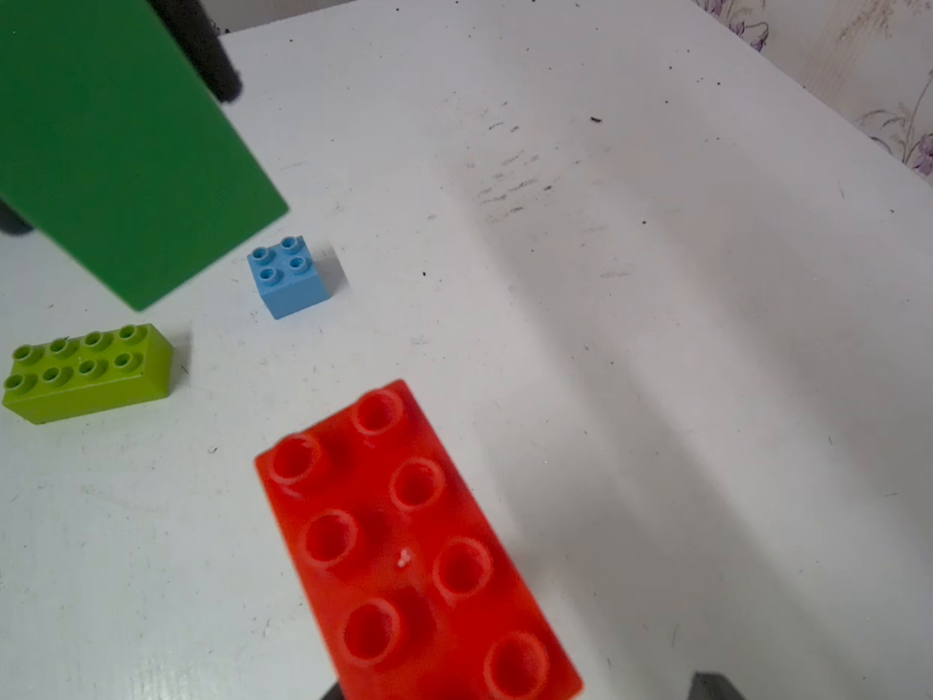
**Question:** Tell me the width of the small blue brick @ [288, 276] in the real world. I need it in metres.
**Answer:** Approx. 0.033 m.

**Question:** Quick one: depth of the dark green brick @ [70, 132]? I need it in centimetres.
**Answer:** Approx. 6.8 cm.

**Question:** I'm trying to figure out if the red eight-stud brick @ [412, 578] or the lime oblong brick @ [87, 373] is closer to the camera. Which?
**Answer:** The red eight-stud brick.

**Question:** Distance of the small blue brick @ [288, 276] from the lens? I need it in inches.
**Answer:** Approx. 10.8 in.

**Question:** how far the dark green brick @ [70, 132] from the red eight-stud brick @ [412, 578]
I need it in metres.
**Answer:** Approx. 0.076 m.

